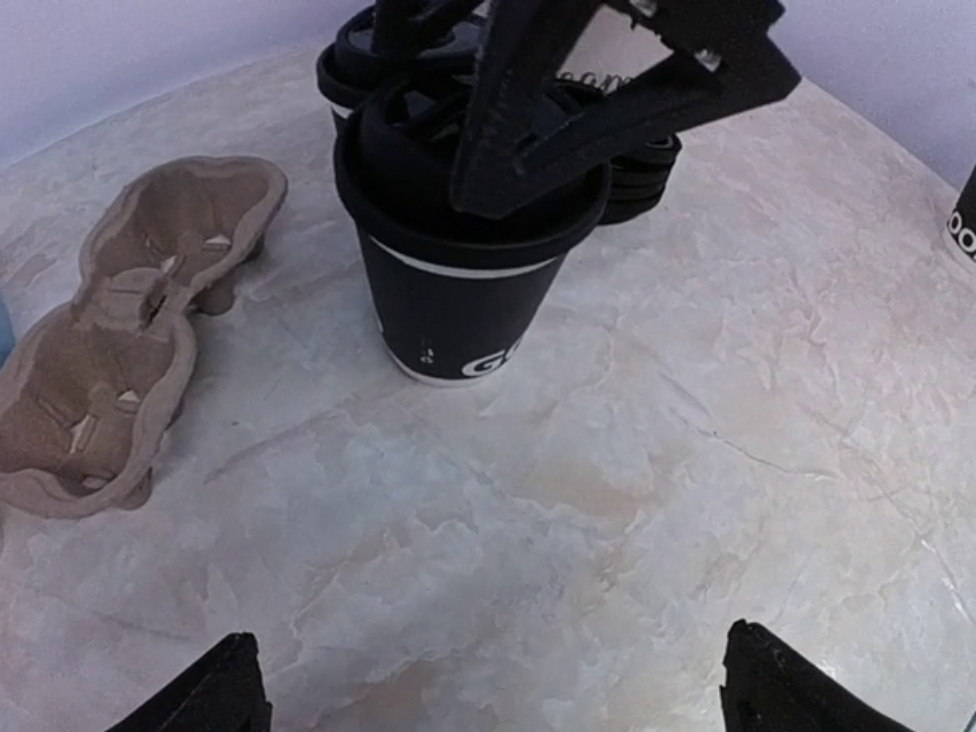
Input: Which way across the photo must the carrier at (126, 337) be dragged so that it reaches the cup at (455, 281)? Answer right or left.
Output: Right.
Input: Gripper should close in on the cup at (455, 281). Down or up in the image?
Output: Up.
